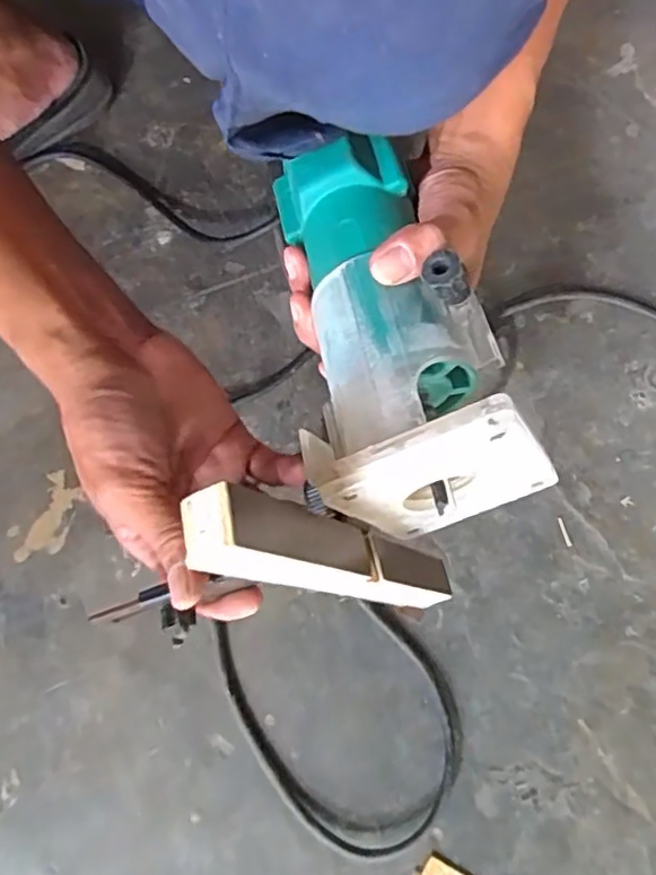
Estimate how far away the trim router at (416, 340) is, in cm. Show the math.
Edges: (289, 159), (452, 526)
Real size ≈ 19.0 cm
Apparent size = √((452 − 289)² + (526 − 159)²) = 402 px
Focal length ≈ 660 px
Depth = focal length × real size ÷ apparent size = 660 × 19.0 ÷ 402 = 31.2 cm
